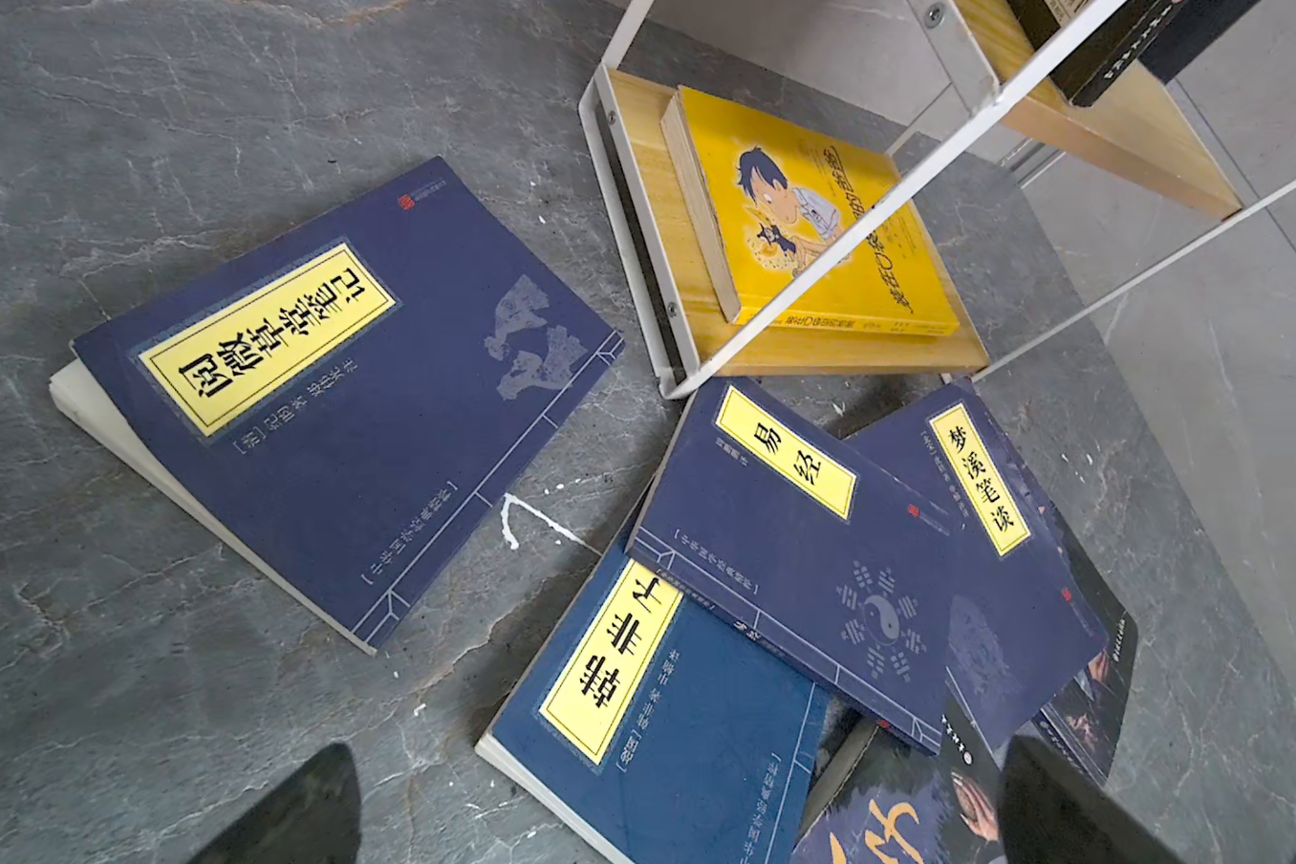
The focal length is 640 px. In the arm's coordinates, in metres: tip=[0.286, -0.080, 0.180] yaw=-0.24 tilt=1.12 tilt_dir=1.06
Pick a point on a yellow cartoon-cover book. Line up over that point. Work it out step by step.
Yellow cartoon-cover book: at (820, 213)
Spot straight below the gripper: (434, 842)
Error right in the image ≈ 0.171 m
Error up in the image ≈ 0.333 m
Image right, in the arm's axes = (cos(yaw), sin(yaw)) = (cos(-0.24), sin(-0.24)) = (0.971, -0.238)
Image up, in the arm's axes = (-sin(yaw), cos(yaw)) = (0.238, 0.971)
Move = error right × image right + error up × image up = 0.171 × (0.971, -0.238) + 0.333 × (0.238, 0.971) = (0.245, 0.283) m
Goal = tip + move = (0.286, -0.080) + (0.245, 0.283) = (0.531, 0.203) m
Length of the move = √(0.245² + 0.283²) = 0.374 m
Lined up to begin with (within 0.02 m)? 0.374 ≥ 0.02, so no
